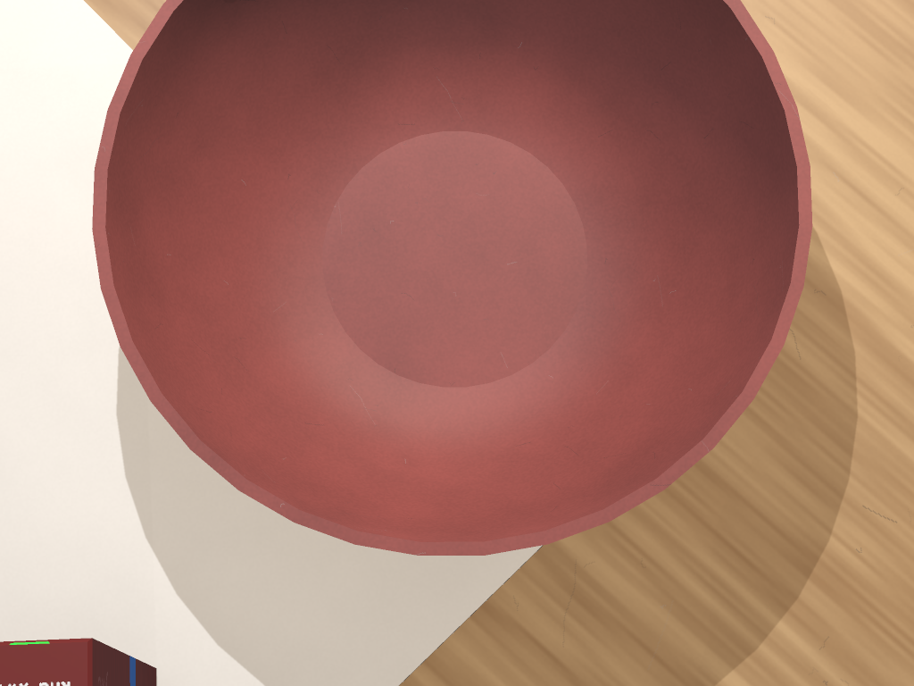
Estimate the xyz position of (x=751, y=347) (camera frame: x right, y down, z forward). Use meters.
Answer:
(0.066, 0.001, 0.481)

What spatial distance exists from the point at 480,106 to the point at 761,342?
105mm

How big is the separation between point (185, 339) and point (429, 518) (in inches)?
2.81

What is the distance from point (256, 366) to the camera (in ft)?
1.677

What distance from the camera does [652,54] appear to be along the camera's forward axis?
51.6cm

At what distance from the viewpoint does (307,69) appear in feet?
1.727

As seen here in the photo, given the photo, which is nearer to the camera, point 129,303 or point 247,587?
point 129,303

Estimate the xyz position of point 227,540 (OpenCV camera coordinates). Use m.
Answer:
(-0.056, 0.048, 0.519)

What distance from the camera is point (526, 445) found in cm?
51.0

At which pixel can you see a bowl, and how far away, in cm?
(452,253), 53.0 cm

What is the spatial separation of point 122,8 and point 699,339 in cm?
17.4

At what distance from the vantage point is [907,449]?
0.523 metres

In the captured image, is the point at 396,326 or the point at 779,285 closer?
the point at 779,285

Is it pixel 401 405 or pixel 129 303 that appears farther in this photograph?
pixel 401 405

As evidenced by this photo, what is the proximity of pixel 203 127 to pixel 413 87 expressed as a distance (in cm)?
5.7

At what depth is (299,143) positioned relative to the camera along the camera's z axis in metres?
0.531

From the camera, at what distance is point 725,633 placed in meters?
0.514

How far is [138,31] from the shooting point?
55.0cm
